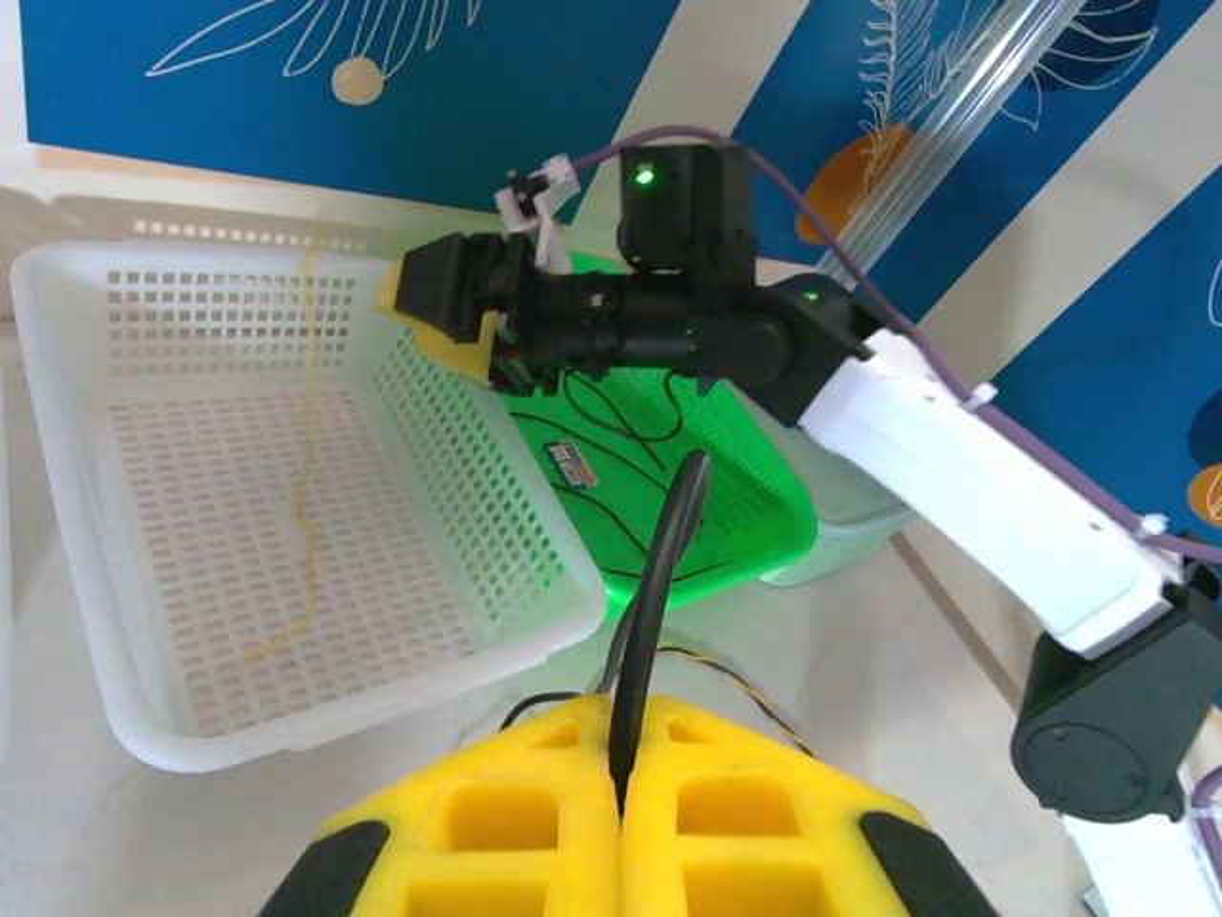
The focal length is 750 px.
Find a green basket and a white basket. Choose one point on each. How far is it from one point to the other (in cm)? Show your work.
Green basket: pixel (747, 533), depth ≈ 67.3 cm
White basket: pixel (113, 705), depth ≈ 30.6 cm
Offset across the image ≈ 32.8 cm
Depth offset = 67.3 − 30.6 = 36.7 cm
Distance = √(offset across the image² + depth offset²) = √(32.8² + 36.7²) = 49.2 cm
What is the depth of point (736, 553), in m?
0.674
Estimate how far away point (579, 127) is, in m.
0.639
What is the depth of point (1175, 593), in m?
0.329
